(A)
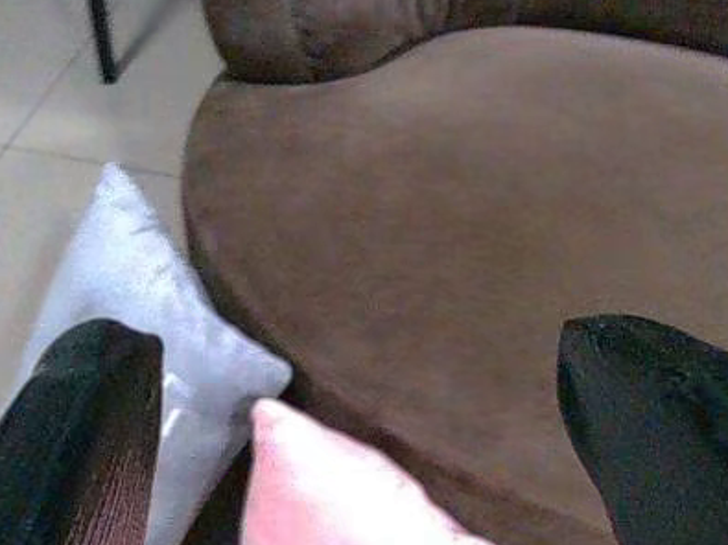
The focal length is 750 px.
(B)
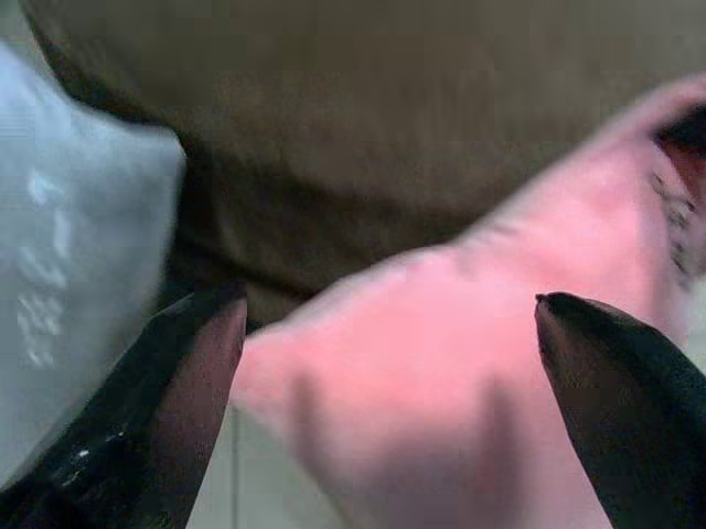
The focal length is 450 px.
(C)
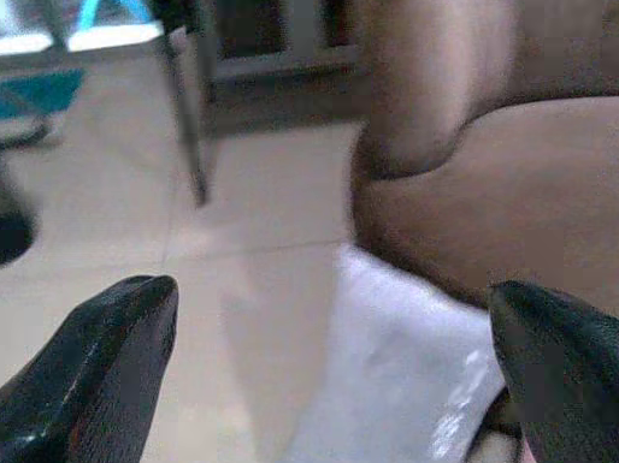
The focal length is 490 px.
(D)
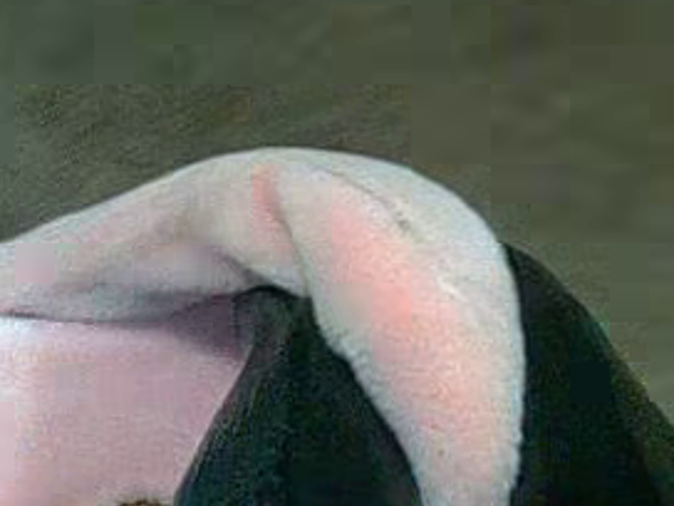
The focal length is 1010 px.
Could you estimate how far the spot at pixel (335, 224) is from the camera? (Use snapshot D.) It's 3.0 inches away.
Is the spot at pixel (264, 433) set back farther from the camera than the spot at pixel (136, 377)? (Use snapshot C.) Yes
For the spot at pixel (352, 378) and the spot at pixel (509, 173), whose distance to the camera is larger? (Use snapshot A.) The spot at pixel (509, 173), I'd say.
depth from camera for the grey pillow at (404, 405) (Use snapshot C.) It's 22.8 inches away.
